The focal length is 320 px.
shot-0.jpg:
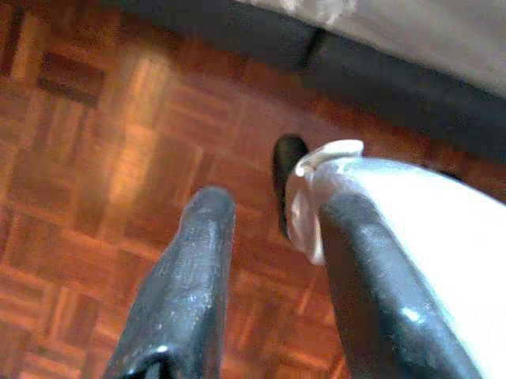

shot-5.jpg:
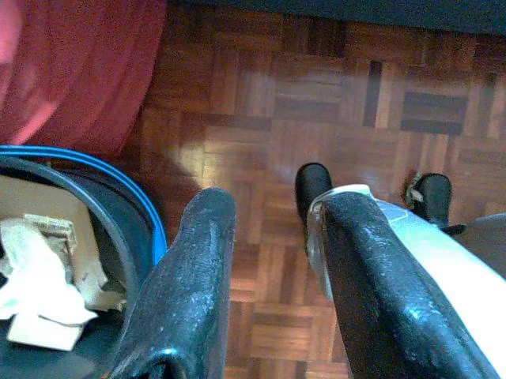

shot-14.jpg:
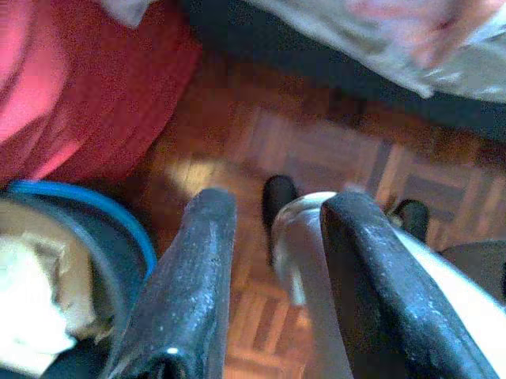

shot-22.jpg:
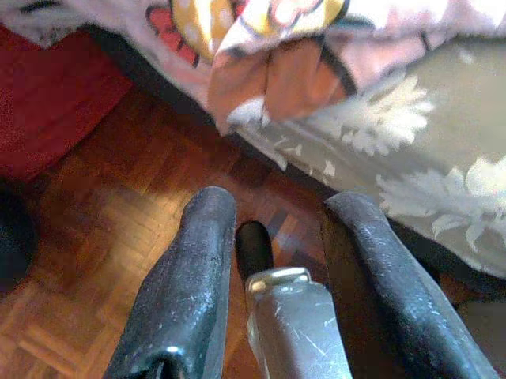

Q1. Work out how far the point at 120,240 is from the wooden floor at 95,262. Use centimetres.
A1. 6.6

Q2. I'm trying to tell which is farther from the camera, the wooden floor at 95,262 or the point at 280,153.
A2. wooden floor at 95,262

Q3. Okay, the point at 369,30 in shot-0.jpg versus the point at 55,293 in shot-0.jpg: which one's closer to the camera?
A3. point at 369,30 in shot-0.jpg

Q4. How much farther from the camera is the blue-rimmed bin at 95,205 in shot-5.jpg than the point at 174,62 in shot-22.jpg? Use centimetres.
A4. 12.1

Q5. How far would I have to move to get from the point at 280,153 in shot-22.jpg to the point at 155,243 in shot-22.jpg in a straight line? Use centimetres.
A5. 37.8

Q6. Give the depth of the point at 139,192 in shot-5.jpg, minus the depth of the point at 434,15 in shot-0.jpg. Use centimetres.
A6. 22.6

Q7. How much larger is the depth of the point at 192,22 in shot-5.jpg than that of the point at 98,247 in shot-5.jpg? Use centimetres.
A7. 12.0

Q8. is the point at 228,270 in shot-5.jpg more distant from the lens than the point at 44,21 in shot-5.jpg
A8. no

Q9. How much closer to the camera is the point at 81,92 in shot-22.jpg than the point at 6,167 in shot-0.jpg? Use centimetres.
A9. 12.4

